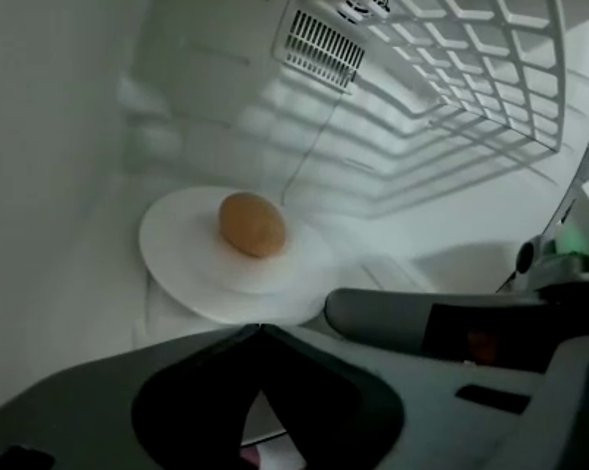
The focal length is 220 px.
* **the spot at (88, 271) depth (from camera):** 8.6 centimetres
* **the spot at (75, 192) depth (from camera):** 8.8 centimetres
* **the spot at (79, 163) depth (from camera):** 8.8 centimetres
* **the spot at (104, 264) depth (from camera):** 9.7 centimetres
